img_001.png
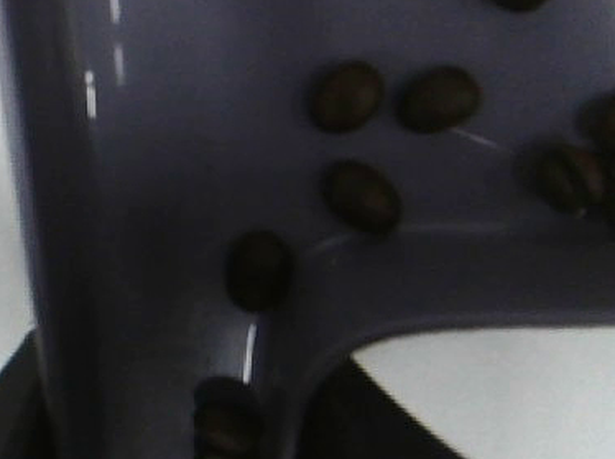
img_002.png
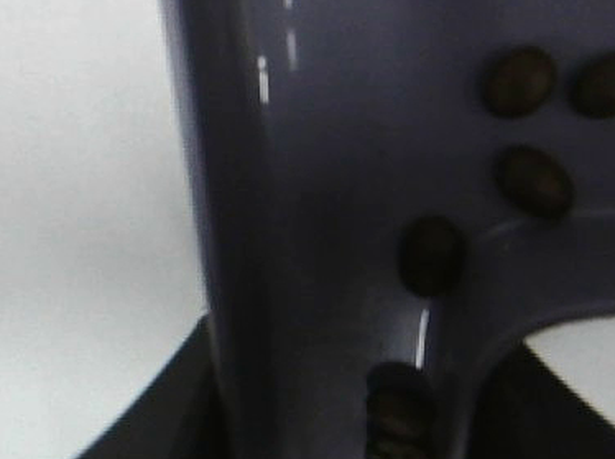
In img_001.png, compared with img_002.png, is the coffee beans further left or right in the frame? Left.
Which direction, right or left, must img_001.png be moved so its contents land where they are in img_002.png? Right.
